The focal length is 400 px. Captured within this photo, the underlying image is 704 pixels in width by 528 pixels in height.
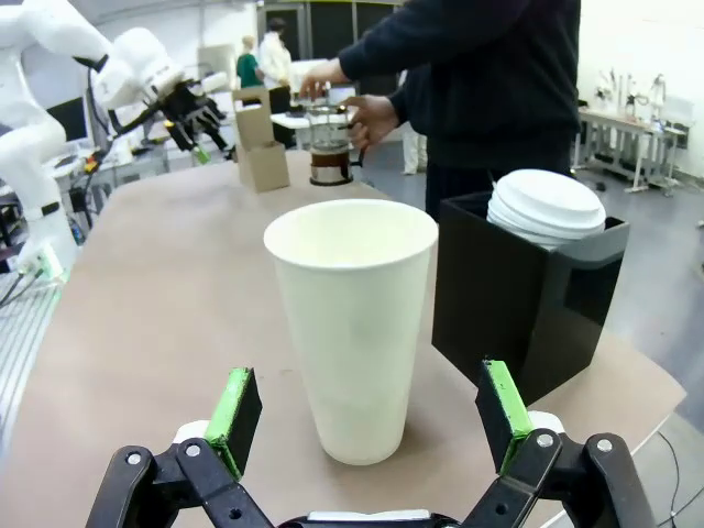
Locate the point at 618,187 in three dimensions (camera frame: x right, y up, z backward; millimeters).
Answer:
(2982, 980, -3717)

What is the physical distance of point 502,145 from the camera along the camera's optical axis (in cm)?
63.1

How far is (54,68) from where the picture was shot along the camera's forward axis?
4042 millimetres

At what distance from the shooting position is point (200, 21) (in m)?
5.046

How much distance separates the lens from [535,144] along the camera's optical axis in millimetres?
615

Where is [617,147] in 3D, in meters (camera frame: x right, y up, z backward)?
(3.267, 1.565, -3.997)

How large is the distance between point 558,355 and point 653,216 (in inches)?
152.55

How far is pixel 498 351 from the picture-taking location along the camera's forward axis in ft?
0.918

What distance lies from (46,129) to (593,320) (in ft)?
3.689

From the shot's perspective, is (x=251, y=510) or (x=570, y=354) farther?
(x=570, y=354)

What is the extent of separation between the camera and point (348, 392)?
0.211 metres

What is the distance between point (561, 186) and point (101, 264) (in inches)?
25.70

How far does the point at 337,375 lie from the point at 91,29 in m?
0.976

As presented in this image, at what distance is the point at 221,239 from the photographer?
2.047 feet

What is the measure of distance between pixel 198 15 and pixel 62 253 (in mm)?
5985

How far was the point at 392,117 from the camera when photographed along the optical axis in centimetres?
86.2

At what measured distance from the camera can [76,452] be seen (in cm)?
25.8

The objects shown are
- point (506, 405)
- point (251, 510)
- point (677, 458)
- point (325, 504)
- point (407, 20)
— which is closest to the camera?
point (251, 510)

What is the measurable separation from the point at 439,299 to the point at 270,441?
182 mm

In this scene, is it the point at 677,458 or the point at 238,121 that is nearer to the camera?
the point at 238,121

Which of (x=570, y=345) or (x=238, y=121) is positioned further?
(x=238, y=121)

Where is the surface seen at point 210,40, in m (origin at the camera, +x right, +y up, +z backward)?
(-2.211, 3.678, -5.255)

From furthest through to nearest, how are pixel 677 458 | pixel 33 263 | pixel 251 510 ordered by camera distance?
1. pixel 677 458
2. pixel 33 263
3. pixel 251 510
